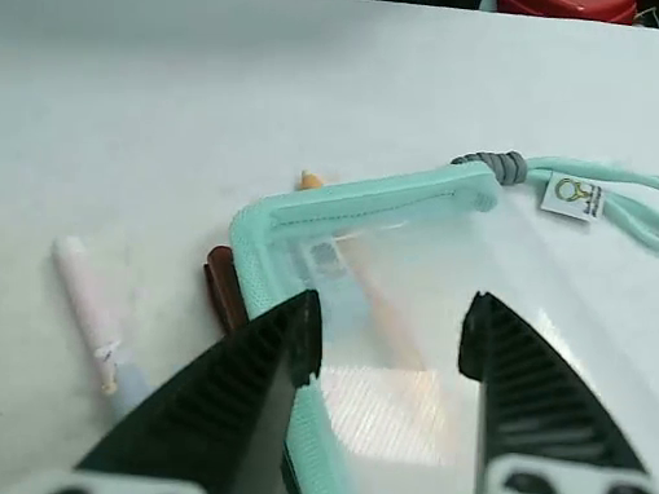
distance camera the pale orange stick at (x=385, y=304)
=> 24.8 cm
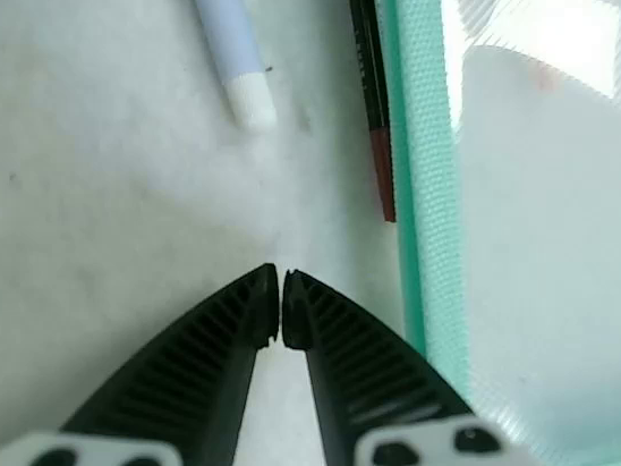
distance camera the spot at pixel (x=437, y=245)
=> 14.1 cm
